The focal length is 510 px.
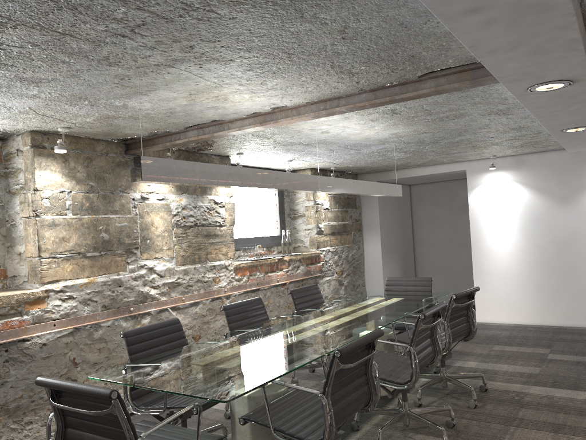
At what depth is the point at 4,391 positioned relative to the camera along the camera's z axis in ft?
10.4

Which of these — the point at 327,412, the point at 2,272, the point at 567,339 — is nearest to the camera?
the point at 327,412

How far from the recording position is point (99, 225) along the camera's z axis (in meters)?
3.81

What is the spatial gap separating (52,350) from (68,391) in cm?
172

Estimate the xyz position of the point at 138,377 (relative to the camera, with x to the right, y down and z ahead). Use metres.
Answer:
(-0.74, 0.75, 2.43)

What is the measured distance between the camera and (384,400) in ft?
13.0

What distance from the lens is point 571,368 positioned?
4.48 meters

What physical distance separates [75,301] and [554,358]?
4.28 m

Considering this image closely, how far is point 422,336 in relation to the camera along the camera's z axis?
10.5 feet

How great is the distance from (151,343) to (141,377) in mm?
672

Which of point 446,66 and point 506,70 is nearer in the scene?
point 506,70

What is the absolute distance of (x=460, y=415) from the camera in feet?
11.7

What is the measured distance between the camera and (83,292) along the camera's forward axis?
12.0 ft

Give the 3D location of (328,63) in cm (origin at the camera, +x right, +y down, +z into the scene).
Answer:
(17, -74, 241)

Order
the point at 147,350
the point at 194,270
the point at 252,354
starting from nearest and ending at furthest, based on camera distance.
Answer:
the point at 252,354
the point at 147,350
the point at 194,270

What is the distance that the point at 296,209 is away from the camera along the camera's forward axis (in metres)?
6.66

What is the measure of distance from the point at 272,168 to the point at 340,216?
132cm

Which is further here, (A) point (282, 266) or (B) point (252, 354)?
(A) point (282, 266)

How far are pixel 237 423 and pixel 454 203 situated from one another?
6330 millimetres

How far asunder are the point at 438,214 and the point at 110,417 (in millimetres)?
7192

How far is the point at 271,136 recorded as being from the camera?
13.8 ft

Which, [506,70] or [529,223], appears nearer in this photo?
[506,70]

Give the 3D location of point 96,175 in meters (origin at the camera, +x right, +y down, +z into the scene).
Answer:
(-1.48, -0.33, 3.83)
